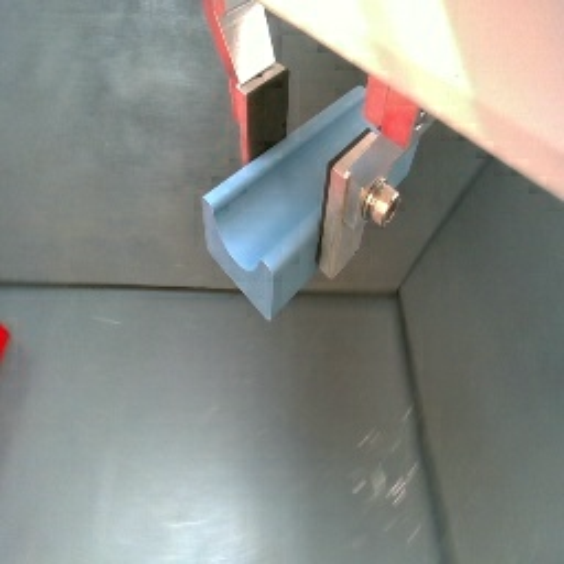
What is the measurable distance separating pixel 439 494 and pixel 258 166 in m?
0.229

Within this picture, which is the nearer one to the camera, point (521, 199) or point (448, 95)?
point (448, 95)

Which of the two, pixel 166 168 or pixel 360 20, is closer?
pixel 360 20

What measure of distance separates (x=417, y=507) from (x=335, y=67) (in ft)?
0.904

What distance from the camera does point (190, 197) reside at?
0.318m

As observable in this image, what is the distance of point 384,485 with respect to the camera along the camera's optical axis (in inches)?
10.38

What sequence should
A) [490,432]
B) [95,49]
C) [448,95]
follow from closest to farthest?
[448,95] → [490,432] → [95,49]

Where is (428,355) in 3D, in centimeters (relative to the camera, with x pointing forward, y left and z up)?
(29.1, -13.0, -4.5)

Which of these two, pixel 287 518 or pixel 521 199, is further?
pixel 521 199

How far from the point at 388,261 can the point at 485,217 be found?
85 mm

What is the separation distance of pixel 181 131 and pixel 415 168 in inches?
8.36

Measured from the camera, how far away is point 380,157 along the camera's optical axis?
0.354 feet

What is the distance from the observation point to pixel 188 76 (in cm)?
30.1

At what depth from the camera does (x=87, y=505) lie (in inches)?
9.97

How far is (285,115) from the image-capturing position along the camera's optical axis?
14.4 cm

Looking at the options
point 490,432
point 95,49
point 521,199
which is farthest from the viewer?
point 95,49

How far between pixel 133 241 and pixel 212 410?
0.143 m

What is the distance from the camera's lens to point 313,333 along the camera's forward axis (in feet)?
1.057

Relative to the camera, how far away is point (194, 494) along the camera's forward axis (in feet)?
0.848

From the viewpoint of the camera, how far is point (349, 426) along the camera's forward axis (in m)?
0.284

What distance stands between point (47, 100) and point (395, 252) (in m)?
0.334

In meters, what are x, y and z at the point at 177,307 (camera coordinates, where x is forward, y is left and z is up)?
(0.332, 0.094, -0.016)

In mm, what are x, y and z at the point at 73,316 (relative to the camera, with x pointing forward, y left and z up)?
(325, 191, -23)
